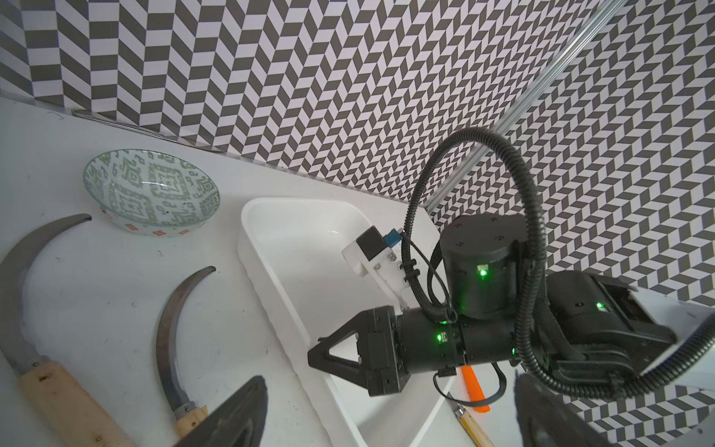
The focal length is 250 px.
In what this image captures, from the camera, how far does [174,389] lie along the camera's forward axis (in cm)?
24.2

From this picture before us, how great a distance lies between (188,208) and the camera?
34.7 cm

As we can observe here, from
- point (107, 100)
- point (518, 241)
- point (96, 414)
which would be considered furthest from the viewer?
point (107, 100)

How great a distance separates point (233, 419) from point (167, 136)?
54.1 cm

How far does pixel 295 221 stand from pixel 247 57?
265 mm

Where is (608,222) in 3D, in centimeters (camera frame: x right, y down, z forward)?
(60.2, -4.2, 65.6)

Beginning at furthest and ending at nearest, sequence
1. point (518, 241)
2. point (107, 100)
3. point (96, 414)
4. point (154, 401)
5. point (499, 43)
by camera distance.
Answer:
1. point (499, 43)
2. point (107, 100)
3. point (154, 401)
4. point (96, 414)
5. point (518, 241)

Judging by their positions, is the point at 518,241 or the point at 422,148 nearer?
the point at 518,241

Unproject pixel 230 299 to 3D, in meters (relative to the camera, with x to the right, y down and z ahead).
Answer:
(-0.194, 0.075, 0.328)

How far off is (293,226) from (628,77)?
2.935ft

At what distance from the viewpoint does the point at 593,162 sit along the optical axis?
0.682m

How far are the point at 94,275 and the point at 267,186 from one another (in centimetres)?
28.1

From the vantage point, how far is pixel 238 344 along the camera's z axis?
0.303m

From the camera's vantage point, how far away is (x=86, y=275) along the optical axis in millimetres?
258

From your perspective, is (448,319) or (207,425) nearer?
(207,425)

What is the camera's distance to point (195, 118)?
0.442m

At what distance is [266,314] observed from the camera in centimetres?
34.5

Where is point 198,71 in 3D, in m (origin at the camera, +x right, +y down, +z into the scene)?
(-0.287, -0.250, 0.398)

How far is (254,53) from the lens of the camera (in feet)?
1.355

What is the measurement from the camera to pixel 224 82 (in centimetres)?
42.4

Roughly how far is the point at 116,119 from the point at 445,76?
65.1 cm

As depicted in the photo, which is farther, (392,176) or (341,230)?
(392,176)

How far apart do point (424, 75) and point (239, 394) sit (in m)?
0.668
